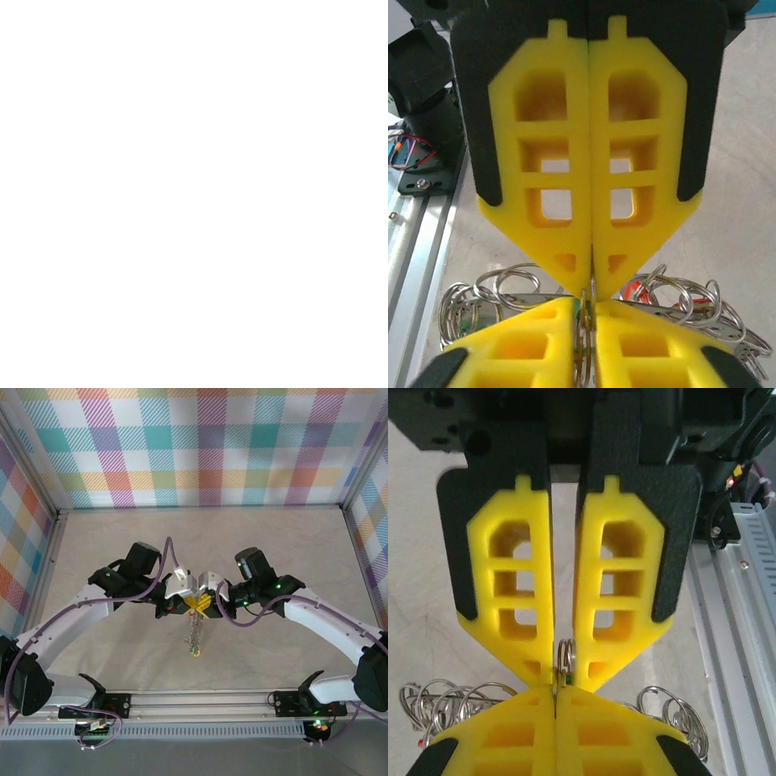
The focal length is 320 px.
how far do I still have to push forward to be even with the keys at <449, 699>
Around 5.4 in.

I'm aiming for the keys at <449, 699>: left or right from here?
Left.

